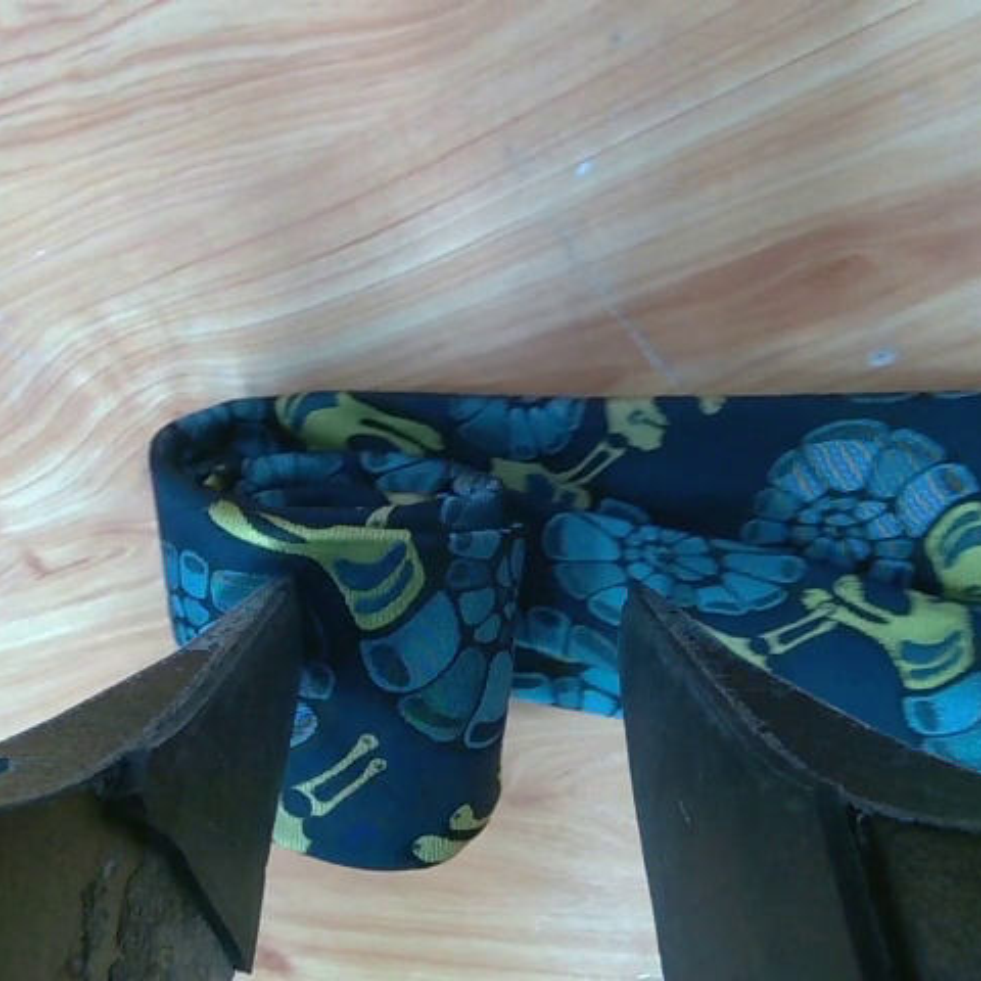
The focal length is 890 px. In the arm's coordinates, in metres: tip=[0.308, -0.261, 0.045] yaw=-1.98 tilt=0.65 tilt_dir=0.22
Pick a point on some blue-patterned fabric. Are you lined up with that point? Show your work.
Blue-patterned fabric: at (961, 552)
Where the gripper would land, going straight down: (461, 602)
Gap right in the picture: about 0.075 m
Gap up in the picture: about 0.013 m
Picture right, in the arm's axes = (cos(yaw), sin(yaw)) = (cos(-1.98), sin(-1.98)) = (-0.398, -0.917)
Picture up, in the arm's axes = (-sin(yaw), cos(yaw)) = (0.917, -0.398)
Move = gap right * picture right + gap up * picture up = 0.075 * (-0.398, -0.917) + 0.013 * (0.917, -0.398) = (-0.018, -0.074) m
Target = tip + move = (0.308, -0.261) + (-0.018, -0.074) = (0.290, -0.335) m
Length of the move = sqrt((-0.018)^2 + (-0.074)^2) = 0.076 m
Lined up (within 0.02 m)? 0.076 >= 0.02, so no
